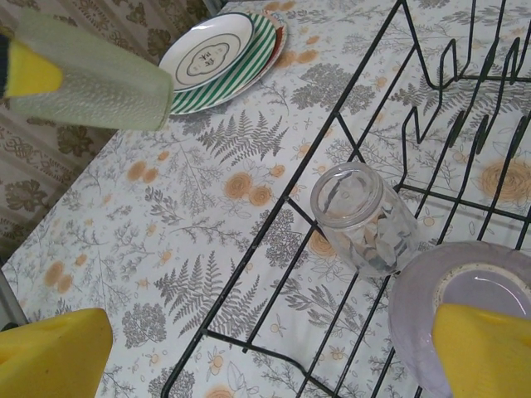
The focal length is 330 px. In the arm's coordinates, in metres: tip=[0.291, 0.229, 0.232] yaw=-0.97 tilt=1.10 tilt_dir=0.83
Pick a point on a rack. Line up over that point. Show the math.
Rack: pixel (513, 62)
Going straight down, the gripper lands at: (379, 382)
Gap right in the image ≈ 0.201 m
Gap up in the image ≈ 0.286 m
Image right, in the arm's axes = (cos(yaw), sin(yaw)) = (cos(-0.97), sin(-0.97)) = (0.565, -0.825)
Image up, in the arm's axes = (-sin(yaw), cos(yaw)) = (0.825, 0.565)
Move = gap right * image right + gap up * image up = 0.201 * (0.565, -0.825) + 0.286 * (0.825, 0.565) = (0.350, -0.004) m
Goal = tip + move = (0.291, 0.229) + (0.350, -0.004) = (0.641, 0.225) m
Length of the move = sqrt(0.350^2 + (-0.004)^2) = 0.350 m
Lined up already (within 0.02 m)? 0.350 >= 0.02, so no
